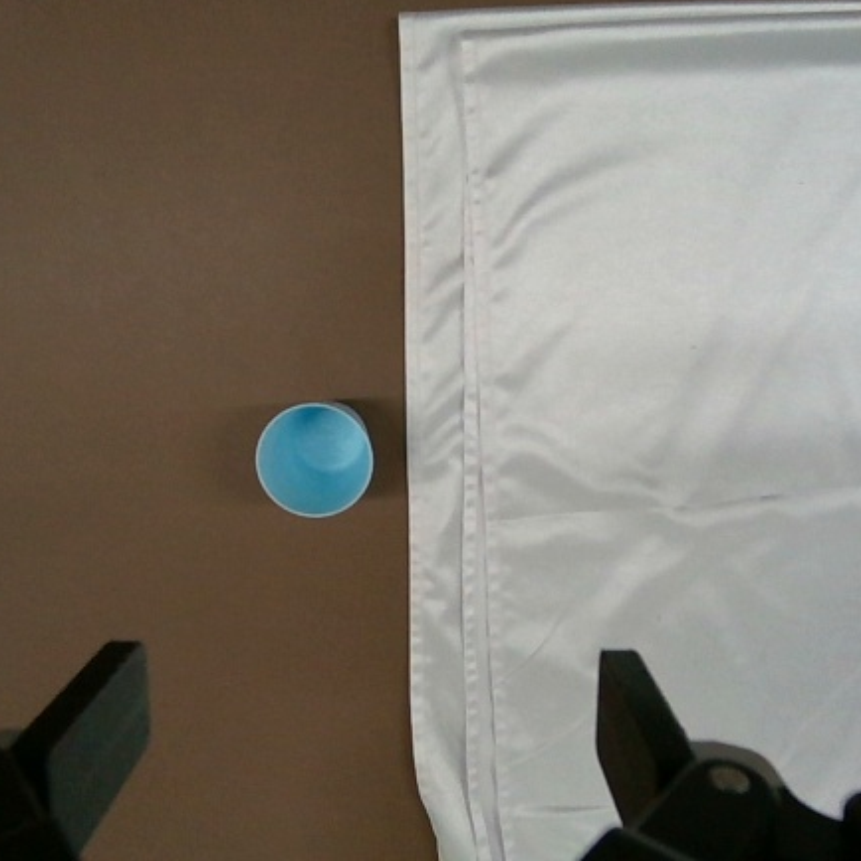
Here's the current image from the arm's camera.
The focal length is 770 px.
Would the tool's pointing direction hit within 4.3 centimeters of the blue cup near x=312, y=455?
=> no
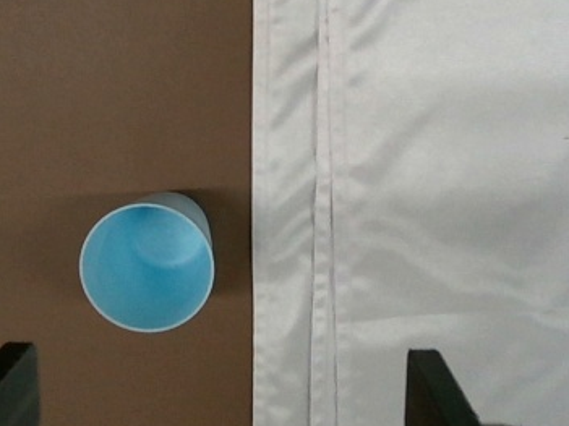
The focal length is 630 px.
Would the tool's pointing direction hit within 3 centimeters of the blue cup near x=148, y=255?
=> no
